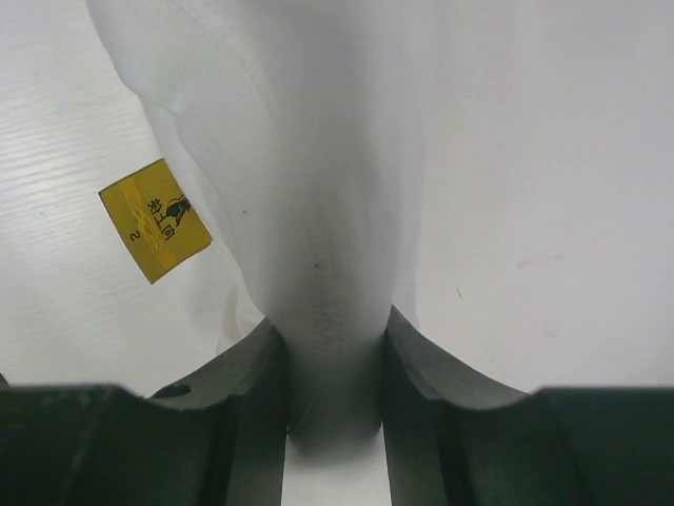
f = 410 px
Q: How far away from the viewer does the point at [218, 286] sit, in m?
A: 0.304
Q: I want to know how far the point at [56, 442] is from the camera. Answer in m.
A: 0.030
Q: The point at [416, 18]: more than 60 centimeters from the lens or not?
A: No
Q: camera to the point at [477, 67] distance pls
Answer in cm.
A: 30.0
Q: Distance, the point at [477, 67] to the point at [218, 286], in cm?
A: 25.2
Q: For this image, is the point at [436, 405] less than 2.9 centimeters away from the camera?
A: No
